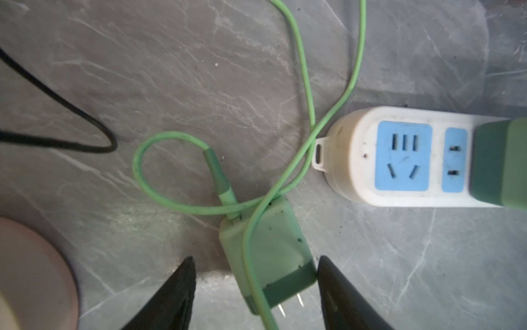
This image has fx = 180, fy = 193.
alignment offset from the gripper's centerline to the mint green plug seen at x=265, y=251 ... Right by 0.3 centimeters, up by 0.9 centimeters
